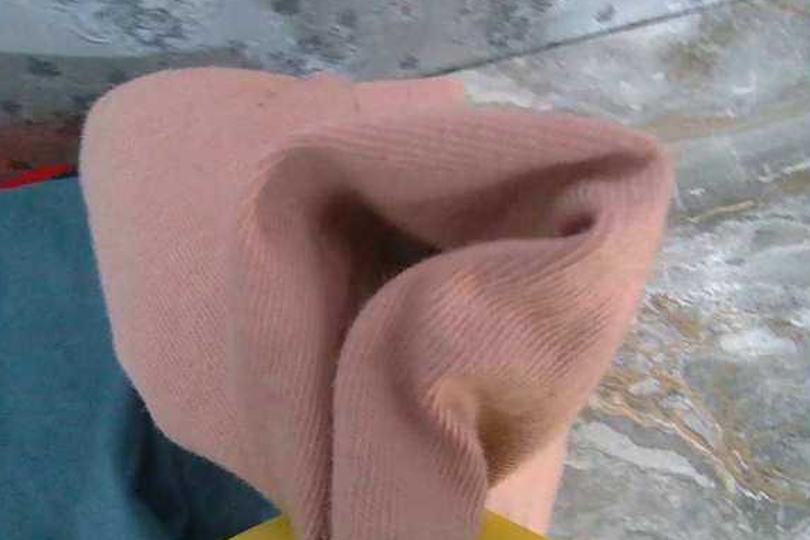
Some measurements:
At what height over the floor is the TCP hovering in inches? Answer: Roughly 7.9 inches
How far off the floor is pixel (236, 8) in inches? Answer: Roughly 3.3 inches
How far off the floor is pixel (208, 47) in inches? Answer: Roughly 2.6 inches
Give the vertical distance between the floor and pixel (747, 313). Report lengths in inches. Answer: Roughly 0.0 inches
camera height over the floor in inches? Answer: Roughly 11.7 inches
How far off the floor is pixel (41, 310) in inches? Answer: Roughly 4.1 inches
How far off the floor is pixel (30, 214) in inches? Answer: Roughly 4.1 inches
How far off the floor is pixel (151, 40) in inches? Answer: Roughly 3.1 inches
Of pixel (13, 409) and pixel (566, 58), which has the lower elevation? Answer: Pixel (566, 58)
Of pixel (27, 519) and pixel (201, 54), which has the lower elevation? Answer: Pixel (201, 54)
